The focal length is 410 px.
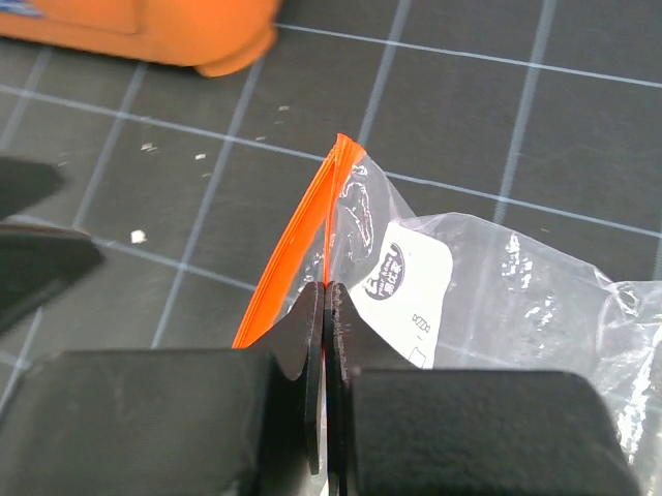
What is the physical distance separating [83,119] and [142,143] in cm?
6.5

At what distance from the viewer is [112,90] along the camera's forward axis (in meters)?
0.351

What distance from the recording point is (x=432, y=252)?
282 millimetres

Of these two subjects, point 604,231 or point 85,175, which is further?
point 85,175

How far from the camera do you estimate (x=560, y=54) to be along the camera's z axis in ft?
0.974

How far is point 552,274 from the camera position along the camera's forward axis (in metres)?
0.266

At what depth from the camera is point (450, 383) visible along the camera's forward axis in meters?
0.038

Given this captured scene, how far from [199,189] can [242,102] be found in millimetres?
80

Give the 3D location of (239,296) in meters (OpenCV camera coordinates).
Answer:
(-0.068, 0.035, 0.296)

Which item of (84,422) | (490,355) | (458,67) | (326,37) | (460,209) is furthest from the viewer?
(326,37)

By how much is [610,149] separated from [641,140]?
0.83 inches

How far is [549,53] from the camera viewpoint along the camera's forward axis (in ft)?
0.978

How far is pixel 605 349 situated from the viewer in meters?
0.260

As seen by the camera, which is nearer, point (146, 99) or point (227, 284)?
point (227, 284)

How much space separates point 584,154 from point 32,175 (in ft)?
1.071

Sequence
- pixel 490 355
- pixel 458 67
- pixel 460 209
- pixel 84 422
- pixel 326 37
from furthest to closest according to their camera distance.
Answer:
pixel 326 37 → pixel 458 67 → pixel 460 209 → pixel 490 355 → pixel 84 422

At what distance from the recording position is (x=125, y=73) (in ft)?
1.157

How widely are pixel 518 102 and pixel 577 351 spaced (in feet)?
0.585

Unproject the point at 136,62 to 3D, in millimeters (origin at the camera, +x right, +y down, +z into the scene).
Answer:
(-173, -163, 353)

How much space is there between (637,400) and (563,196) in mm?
135

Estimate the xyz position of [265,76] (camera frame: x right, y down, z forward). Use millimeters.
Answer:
(-55, -140, 330)

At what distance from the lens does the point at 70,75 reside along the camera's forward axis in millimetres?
361

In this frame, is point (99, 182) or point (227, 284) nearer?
point (227, 284)
